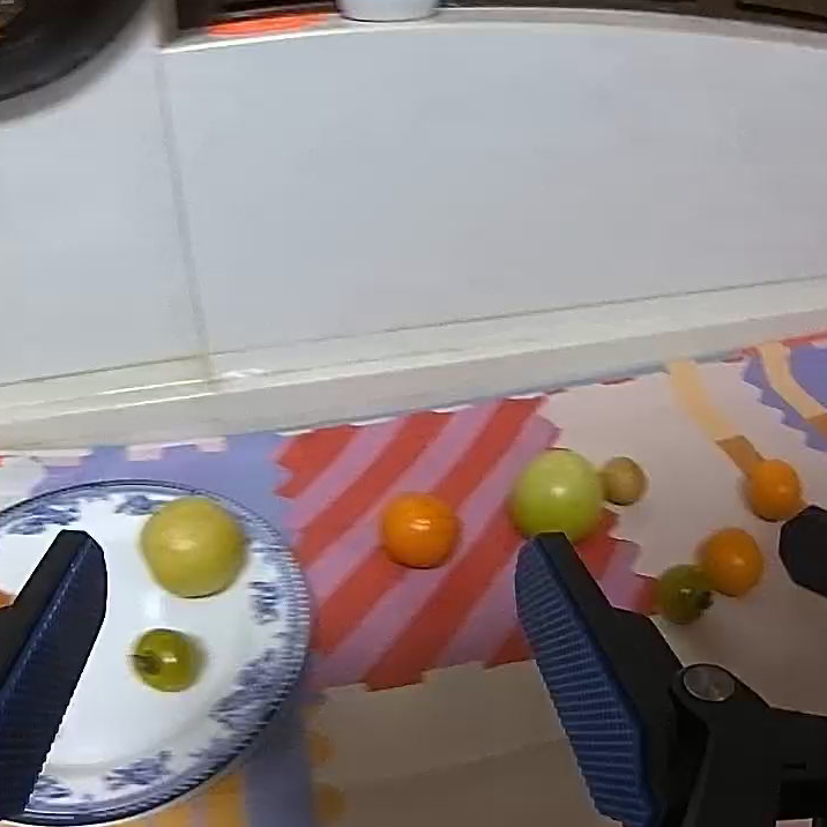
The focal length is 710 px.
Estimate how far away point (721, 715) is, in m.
0.07
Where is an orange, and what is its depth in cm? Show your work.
Pixel: (418, 524)
Edges: (381, 530), (460, 530)
Size in the image = 460 - 381 = 79 px
Physical size ~ 3.9 cm
Distance from the camera = focal length * physical size / size in the image = 710 * 3.9 / 79 = 35.1 cm
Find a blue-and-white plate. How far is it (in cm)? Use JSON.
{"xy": [135, 749], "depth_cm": 26.1}
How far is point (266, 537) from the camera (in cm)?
36.2
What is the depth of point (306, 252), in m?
0.41
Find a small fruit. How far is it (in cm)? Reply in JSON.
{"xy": [559, 489], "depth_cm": 33.6}
